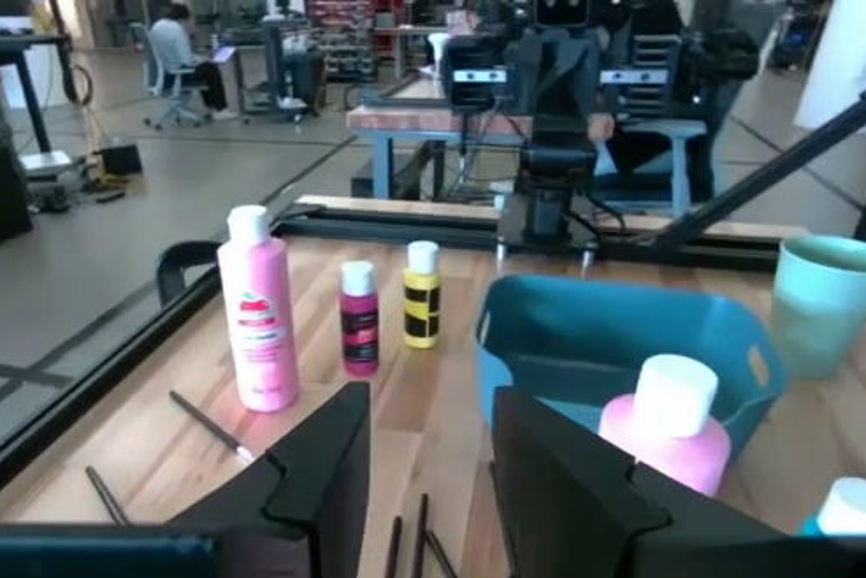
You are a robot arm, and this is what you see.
Question: If the gripper moved sideways into the pink bottle at (250, 255), which side of the gripper, right or left, would lead into the contact, as the camera sees it?
1) right
2) left
Answer: 2

Question: Which direction of camera yaw, right or left, would take the pink bottle at (250, 255) farther from the middle of the image?
1) right
2) left
Answer: 1

